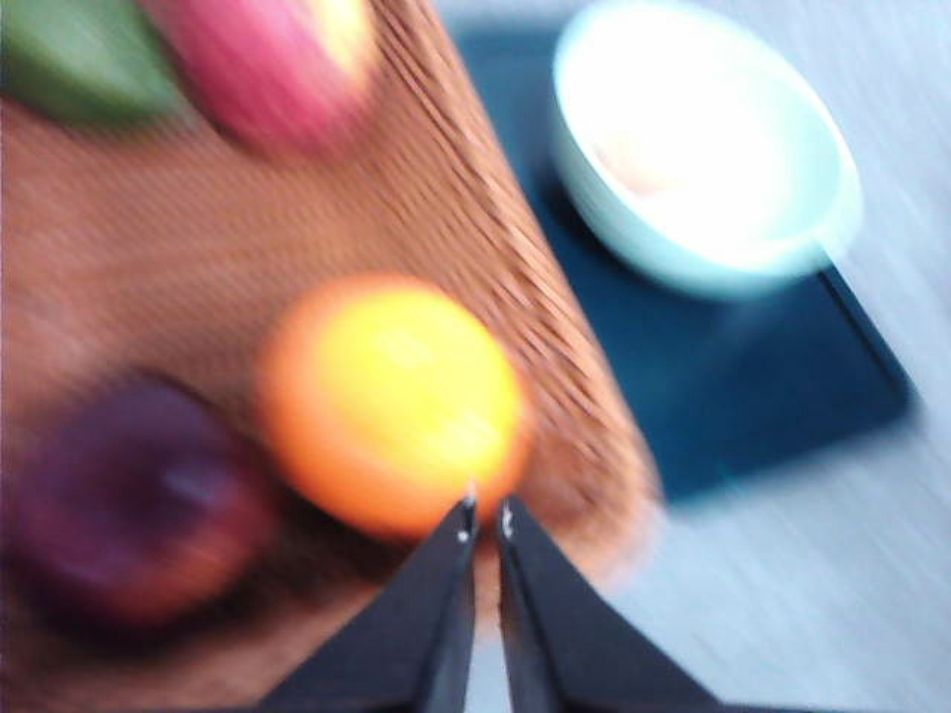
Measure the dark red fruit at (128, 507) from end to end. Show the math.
Actual size ≈ 5.6 cm
Opposite edges: (55, 434), (216, 594)
Size in pixels = √((216 − 55)² + (594 − 434)²) = 227 px
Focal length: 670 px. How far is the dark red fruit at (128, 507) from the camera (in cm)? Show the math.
Depth = focal length × actual size ÷ size in pixels = 670 × 5.6 ÷ 227 = 16.5 cm
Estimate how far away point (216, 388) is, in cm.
23.9
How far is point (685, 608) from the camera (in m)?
0.26
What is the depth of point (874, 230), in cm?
39.1
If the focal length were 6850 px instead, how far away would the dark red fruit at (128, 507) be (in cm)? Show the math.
Depth = focal length × actual size ÷ size in pixels = 6850 × 5.6 ÷ 227 = 169.0 cm
